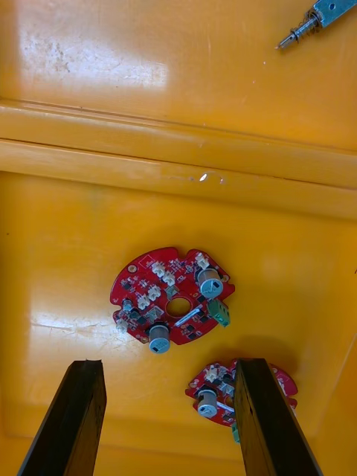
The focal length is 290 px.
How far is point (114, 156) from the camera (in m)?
0.140
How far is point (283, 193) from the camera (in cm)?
14.4
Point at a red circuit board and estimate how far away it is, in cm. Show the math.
Position in the image: (137, 278)
Edge pixels: (111, 292), (223, 299)
Size in pixels = sqrt((223 - 111)**2 + (299 - 292)**2) = 112 px
Real size ~ 8.7 cm
Depth = focal length * real size / size in pixels = 290 * 8.7 / 112 = 22.5 cm
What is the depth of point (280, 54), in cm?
18.0
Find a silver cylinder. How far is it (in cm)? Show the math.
Position in the image: (159, 338)
Edge pixels: (159, 324), (159, 353)
Size in pixels = 353 - 324 = 29 px
Real size ~ 2.1 cm
Depth = focal length * real size / size in pixels = 290 * 2.1 / 29 = 21.0 cm
